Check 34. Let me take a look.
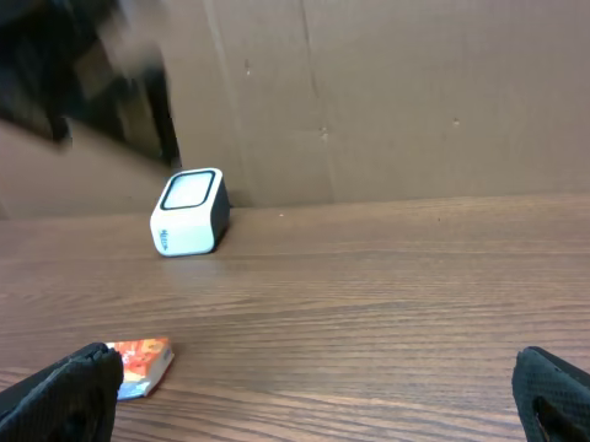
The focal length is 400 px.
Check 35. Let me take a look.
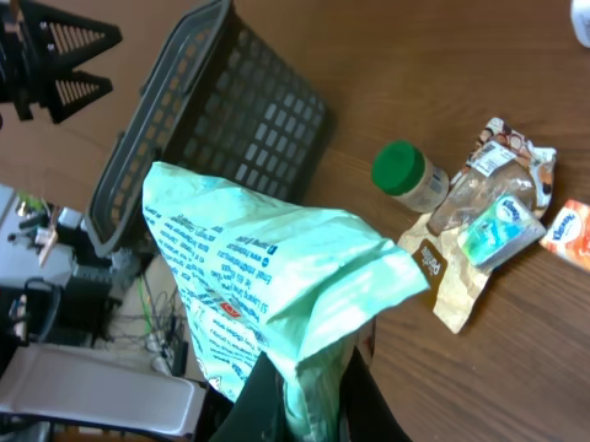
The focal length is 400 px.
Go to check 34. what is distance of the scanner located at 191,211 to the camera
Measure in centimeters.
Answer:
56.3 cm
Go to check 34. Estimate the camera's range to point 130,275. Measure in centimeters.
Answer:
56.0 cm
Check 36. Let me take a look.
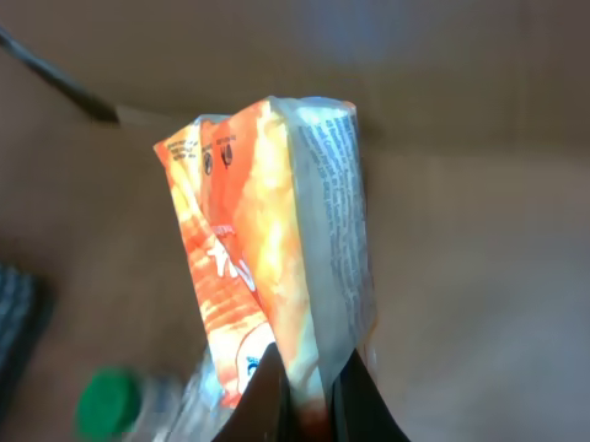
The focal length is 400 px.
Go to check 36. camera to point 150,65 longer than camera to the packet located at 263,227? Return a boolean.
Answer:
True
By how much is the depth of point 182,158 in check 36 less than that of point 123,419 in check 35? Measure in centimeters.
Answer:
32.0 cm
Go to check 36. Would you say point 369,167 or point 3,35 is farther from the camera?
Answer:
Point 3,35
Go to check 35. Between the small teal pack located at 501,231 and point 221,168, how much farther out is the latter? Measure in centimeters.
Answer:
25.5 cm
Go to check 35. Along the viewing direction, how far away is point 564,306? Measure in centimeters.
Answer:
35.8 cm
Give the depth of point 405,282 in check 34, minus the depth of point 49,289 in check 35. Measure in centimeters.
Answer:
-287.8 cm
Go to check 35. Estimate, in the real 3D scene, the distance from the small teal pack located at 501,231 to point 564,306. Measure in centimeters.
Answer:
9.1 cm
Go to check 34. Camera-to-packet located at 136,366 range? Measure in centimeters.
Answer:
34.7 cm
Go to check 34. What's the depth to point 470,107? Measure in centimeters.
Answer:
52.9 cm
